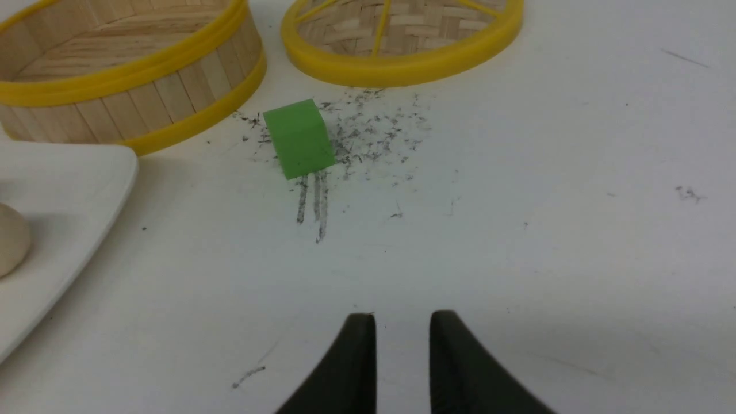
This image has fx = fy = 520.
Q: Do you know how wide the green cube is? No need to be exact.
A: 4 cm
Q: Which of the green cube and the lid is at the greater distance from the camera?
A: The lid
Q: Estimate how far the green cube near column 300, row 138 lies from the steamer near column 121, row 69 in the physical scene. No need to be exact.
A: 13 cm
